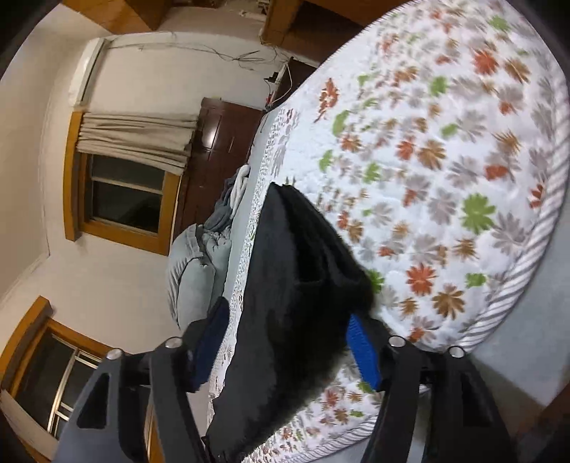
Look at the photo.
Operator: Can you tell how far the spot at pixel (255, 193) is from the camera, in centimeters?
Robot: About 80.3 centimeters.
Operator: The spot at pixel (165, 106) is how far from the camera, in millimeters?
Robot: 1562 millimeters from the camera.
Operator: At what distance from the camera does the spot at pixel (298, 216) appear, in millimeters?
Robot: Roughly 177 millimeters.
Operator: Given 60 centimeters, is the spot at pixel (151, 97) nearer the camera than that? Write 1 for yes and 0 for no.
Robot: 0
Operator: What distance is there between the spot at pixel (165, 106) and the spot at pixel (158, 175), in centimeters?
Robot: 74.4 centimeters
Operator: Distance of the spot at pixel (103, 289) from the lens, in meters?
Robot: It's 1.894 meters away.
